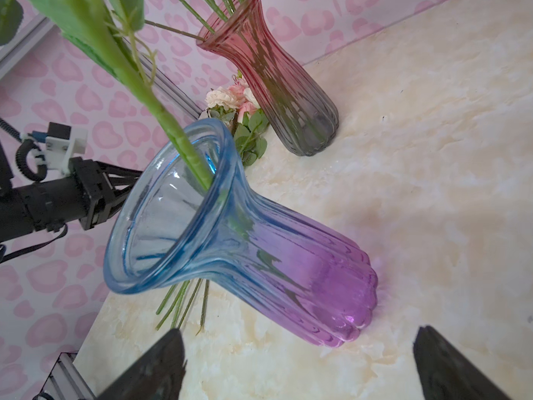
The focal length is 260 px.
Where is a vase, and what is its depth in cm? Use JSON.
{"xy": [223, 235], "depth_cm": 12.5}
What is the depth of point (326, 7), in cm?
50.9
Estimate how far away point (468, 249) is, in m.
0.237
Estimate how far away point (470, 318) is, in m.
0.213
